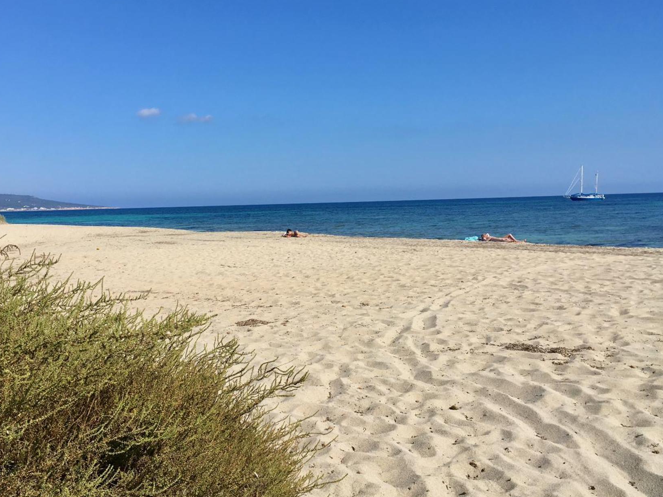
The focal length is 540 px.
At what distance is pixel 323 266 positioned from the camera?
1235cm

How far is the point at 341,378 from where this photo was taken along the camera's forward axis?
189 inches

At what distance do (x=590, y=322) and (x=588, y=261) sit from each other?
275 inches

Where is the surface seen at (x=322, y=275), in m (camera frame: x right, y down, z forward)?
(-0.18, 0.54, 10.93)

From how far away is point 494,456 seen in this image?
136 inches

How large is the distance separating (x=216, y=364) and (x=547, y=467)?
212 centimetres

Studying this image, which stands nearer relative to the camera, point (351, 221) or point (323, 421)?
point (323, 421)

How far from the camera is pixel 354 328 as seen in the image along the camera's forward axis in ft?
21.3

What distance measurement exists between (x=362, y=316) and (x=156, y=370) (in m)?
5.20

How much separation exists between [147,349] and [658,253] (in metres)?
16.7

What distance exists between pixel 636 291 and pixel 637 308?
144 cm

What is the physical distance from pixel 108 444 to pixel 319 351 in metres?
3.82

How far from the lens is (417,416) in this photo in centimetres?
404

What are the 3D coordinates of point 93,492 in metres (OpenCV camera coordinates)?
(-0.67, 0.69, 1.51)

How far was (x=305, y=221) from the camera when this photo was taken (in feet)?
161

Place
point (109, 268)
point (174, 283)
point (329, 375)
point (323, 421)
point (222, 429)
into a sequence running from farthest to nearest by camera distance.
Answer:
point (109, 268)
point (174, 283)
point (329, 375)
point (323, 421)
point (222, 429)

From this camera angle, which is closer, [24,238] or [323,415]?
[323,415]

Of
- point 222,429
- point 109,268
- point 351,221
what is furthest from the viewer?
point 351,221

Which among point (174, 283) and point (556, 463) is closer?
point (556, 463)

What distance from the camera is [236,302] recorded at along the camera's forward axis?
8245 millimetres

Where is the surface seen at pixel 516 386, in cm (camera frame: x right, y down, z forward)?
(152, 114, 458)

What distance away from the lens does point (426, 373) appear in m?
4.91

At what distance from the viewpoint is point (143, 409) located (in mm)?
1786
